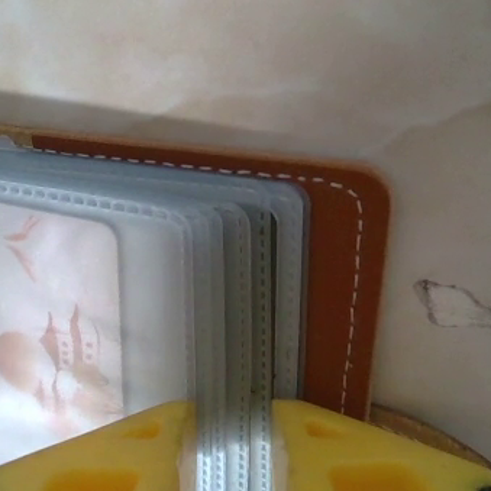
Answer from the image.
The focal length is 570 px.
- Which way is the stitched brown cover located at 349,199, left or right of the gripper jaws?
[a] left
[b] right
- [b]
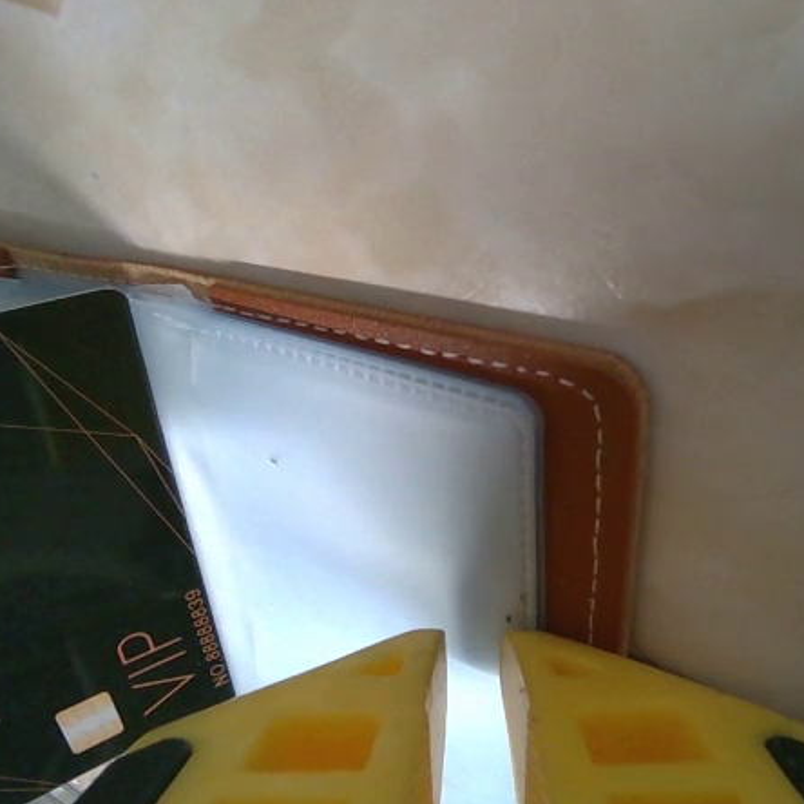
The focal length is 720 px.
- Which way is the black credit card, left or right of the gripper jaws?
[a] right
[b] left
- [b]
